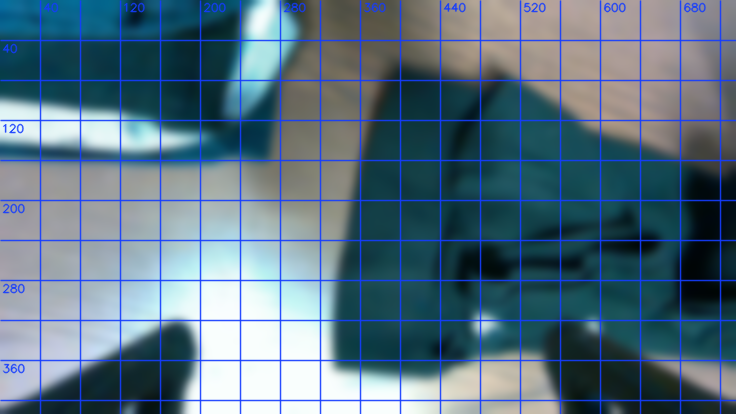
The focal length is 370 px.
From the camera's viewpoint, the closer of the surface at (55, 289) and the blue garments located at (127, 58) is the blue garments located at (127, 58).
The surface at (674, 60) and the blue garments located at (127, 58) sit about 397 millimeters from each other.
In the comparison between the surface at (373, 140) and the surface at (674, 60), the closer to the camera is the surface at (373, 140).
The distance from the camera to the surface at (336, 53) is 250 millimeters.
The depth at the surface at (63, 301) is 220 millimeters.
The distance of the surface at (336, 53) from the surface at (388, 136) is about 65 millimeters.
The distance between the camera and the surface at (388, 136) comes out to 257 millimeters.
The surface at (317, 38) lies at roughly 247 millimeters from the camera.
